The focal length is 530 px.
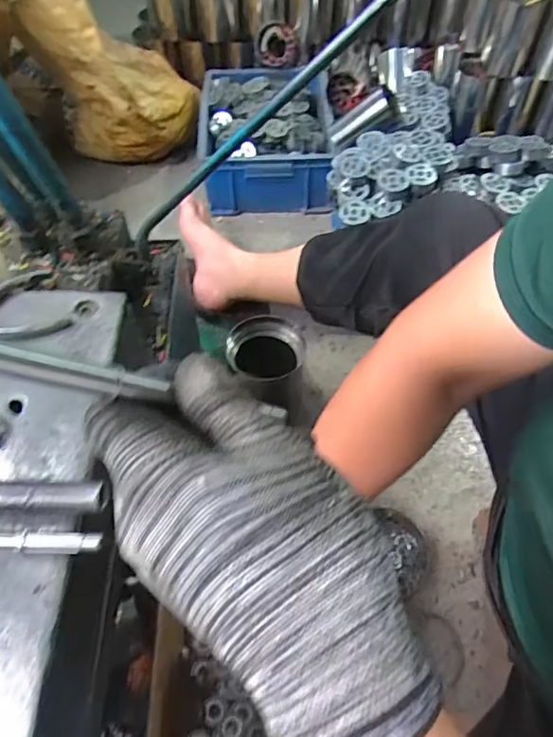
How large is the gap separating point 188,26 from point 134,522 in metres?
1.778

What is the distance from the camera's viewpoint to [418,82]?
119.6 cm

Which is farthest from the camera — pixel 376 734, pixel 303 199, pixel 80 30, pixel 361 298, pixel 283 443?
pixel 303 199

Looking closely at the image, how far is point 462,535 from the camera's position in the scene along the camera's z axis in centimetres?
79.6

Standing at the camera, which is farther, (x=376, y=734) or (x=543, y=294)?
(x=543, y=294)

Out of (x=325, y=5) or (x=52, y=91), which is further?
(x=325, y=5)

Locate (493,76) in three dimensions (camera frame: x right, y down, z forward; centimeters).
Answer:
(46.7, -62.8, 114.5)

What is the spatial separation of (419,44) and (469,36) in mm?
293

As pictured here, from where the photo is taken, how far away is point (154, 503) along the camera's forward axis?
0.176 meters

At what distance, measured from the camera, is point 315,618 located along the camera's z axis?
0.164m

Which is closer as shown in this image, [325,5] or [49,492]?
[49,492]

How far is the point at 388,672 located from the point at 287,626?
3.3 centimetres

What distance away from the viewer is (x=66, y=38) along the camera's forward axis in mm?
1031

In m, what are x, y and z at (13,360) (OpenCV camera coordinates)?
(-0.089, -0.003, 0.180)

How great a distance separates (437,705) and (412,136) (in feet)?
3.341

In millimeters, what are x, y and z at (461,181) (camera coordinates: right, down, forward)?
(344, -348, 990)

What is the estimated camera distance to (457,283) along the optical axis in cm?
37.3

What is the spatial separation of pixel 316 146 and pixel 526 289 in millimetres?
996

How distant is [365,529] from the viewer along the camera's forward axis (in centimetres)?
17.9

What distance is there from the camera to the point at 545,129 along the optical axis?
122.2cm

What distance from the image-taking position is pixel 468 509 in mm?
824

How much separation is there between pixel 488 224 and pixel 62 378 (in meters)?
0.595

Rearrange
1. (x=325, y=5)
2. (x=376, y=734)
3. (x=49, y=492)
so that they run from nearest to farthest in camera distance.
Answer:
(x=376, y=734)
(x=49, y=492)
(x=325, y=5)
